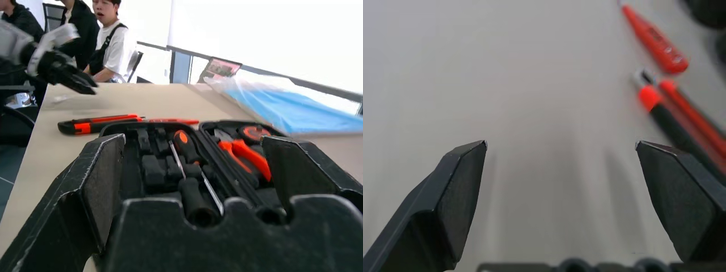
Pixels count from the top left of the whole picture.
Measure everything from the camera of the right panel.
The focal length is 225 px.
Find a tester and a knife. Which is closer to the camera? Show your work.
Tester: at (652, 40), depth ≈ 19.6 cm
Knife: at (670, 124), depth ≈ 15.2 cm
Comparison: 15.2 < 19.6
Closer: knife
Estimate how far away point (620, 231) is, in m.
0.12
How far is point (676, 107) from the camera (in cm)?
15.5
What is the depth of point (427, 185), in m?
0.07
